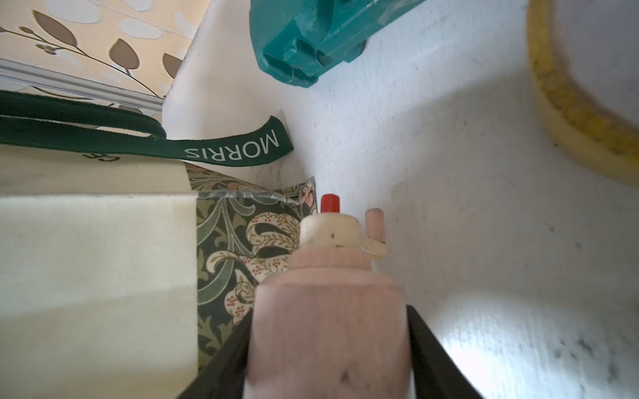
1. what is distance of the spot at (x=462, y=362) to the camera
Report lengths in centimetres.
11.3 centimetres
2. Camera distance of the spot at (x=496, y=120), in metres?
0.105 metres
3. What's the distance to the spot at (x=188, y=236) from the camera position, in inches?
5.6 inches
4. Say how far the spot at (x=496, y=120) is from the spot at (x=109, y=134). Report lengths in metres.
0.240 metres
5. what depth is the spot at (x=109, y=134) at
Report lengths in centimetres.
15.9 centimetres
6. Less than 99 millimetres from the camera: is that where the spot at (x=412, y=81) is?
no
